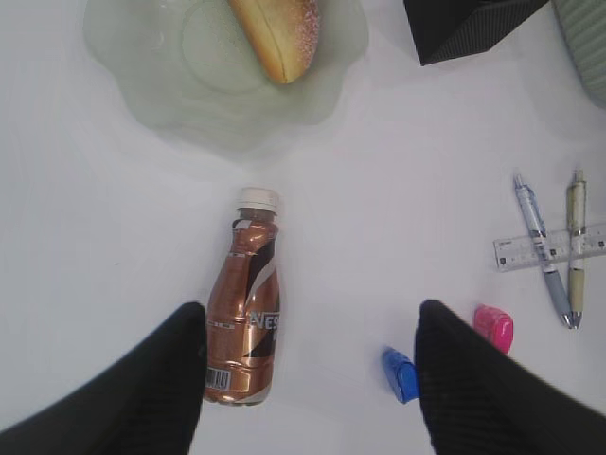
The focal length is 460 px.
Point <263, 427> lies at roughly 0.395 m from the camera.
The camera sees point <148, 27> at a depth of 0.400 m.
In this image, point <478, 118> is behind point <450, 421> by roughly 0.349 m.
Point <174, 291> and point <450, 421> sit about 0.331 m from each other.
Point <518, 279> appears at a camera distance of 0.435 m.
Point <316, 194> appears at a camera distance of 0.419 m.
